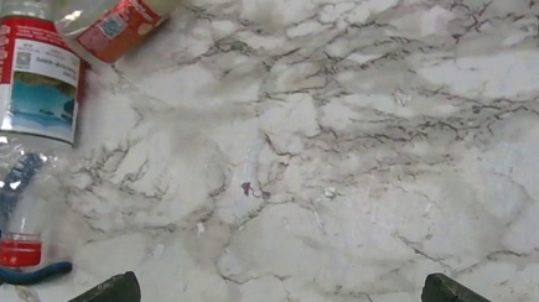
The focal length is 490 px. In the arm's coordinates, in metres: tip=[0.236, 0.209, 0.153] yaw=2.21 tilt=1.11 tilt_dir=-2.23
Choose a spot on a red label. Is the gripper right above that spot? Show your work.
Red label: at (118, 31)
Spot straight below the gripper: (409, 294)
Offset right in the image: about -0.185 m
Offset up in the image: about 0.189 m
Image right, in the arm's axes = (cos(yaw), sin(yaw)) = (cos(2.21), sin(2.21)) = (-0.597, 0.803)
Image up, in the arm's axes = (-sin(yaw), cos(yaw)) = (-0.803, -0.597)
Move = offset right * image right + offset up * image up = -0.185 * (-0.597, 0.803) + 0.189 * (-0.803, -0.597) = (-0.041, -0.261) m
Goal = tip + move = (0.236, 0.209) + (-0.041, -0.261) = (0.195, -0.052) m
Distance to move = sqrt((-0.041)^2 + (-0.261)^2) = 0.264 m
Lined up (within 0.02 m)? 0.264 >= 0.02, so no
